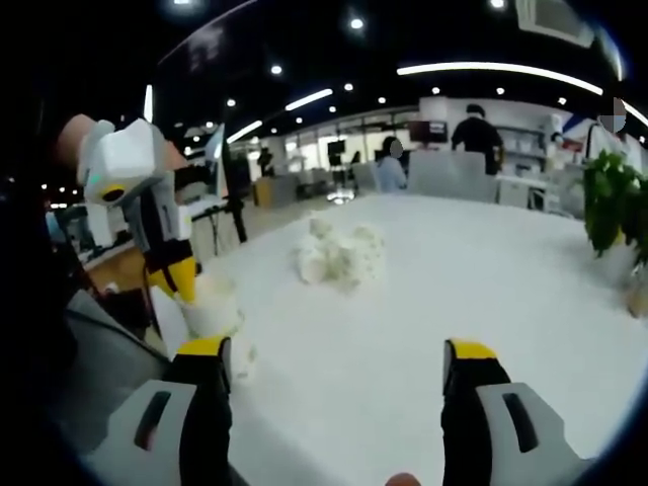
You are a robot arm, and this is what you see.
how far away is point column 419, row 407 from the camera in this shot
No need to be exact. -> Around 15 cm.
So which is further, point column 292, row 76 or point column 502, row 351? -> Point column 292, row 76.
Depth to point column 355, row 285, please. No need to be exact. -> Around 35 cm.
